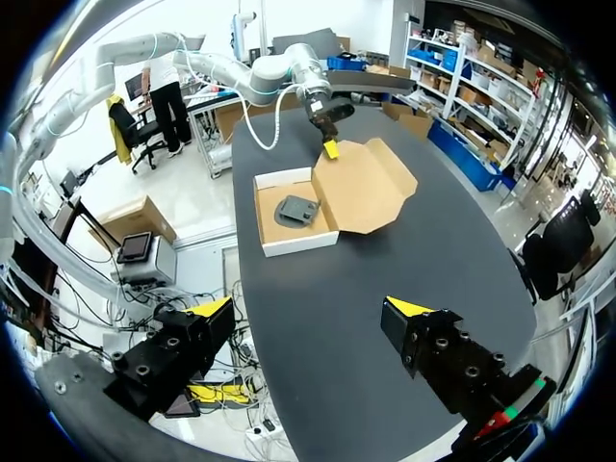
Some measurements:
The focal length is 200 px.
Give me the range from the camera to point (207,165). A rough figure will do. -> approximately 1.48m
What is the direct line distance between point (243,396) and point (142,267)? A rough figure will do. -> approximately 0.85m
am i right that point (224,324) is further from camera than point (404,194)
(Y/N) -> N
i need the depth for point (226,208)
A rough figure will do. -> approximately 1.45m
